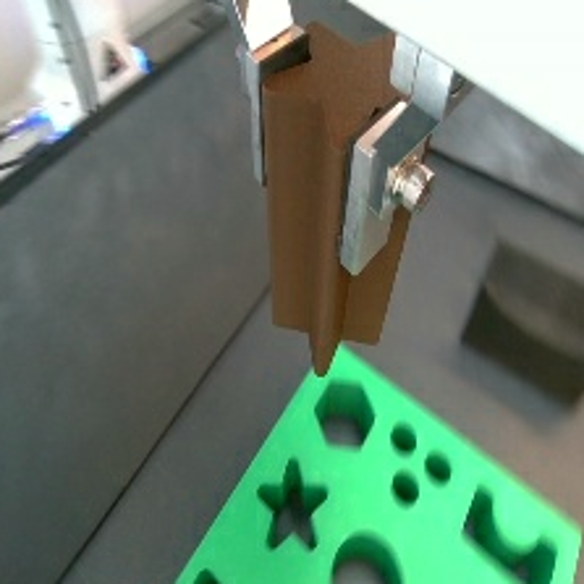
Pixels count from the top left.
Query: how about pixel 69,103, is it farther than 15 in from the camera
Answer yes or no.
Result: yes
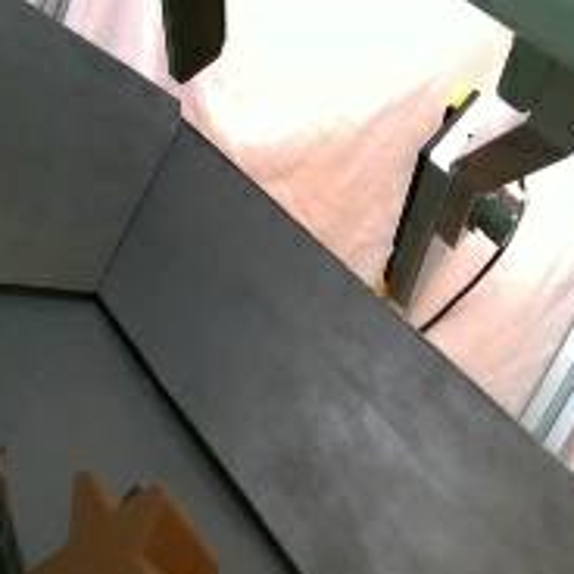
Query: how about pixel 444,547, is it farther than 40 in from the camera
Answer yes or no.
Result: no
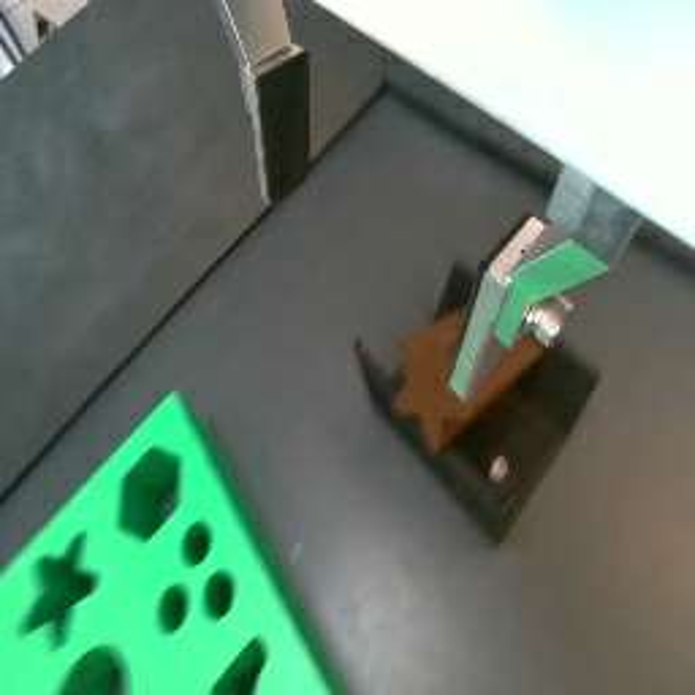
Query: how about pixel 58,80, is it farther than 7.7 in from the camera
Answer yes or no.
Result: yes
